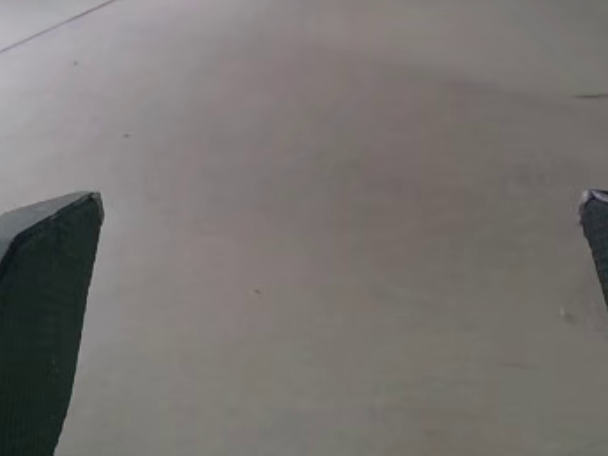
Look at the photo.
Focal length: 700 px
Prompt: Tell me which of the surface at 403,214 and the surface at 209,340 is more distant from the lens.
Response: the surface at 403,214

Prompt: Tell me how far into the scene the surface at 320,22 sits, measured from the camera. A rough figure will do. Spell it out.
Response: thirty-nine centimetres

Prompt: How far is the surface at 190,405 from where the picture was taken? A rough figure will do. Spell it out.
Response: seventeen centimetres

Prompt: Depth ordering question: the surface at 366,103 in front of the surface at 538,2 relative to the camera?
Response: yes

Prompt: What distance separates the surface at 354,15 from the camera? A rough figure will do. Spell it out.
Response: forty centimetres

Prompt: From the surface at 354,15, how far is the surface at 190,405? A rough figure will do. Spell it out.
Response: twenty-nine centimetres

